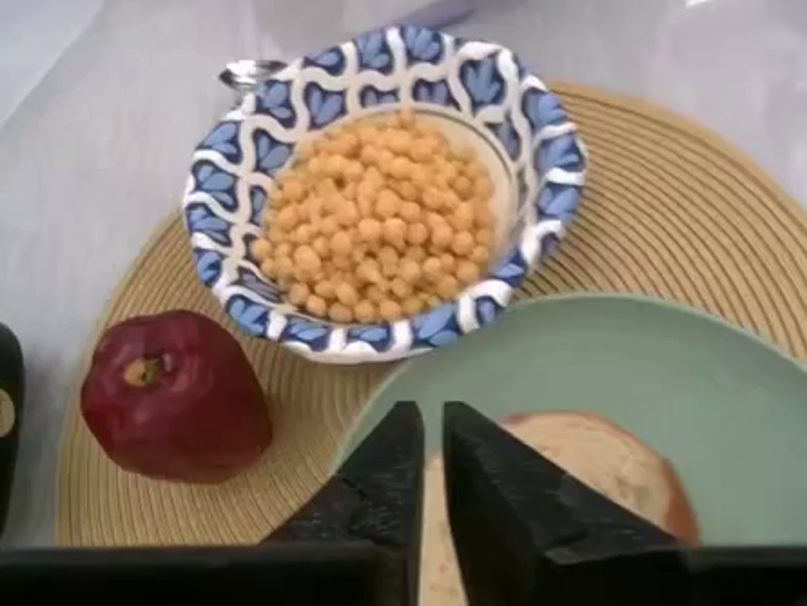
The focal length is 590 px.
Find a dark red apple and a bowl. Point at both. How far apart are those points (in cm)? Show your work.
Dark red apple: at (176, 394), depth ≈ 20.7 cm
Bowl: at (535, 129), depth ≈ 27.1 cm
Offset in the image plane ≈ 18.4 cm
Depth offset = 27.1 - 20.7 = 6.4 cm
Total distance = √(offset in the image plane² + depth offset²) = √(18.4² + 6.4²) = 19.5 cm
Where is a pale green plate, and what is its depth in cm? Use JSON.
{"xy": [753, 430], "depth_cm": 22.5}
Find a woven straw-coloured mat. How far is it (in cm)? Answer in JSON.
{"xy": [735, 213], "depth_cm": 27.4}
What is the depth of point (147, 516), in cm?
27.5
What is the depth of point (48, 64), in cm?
45.1
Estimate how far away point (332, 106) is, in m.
0.327
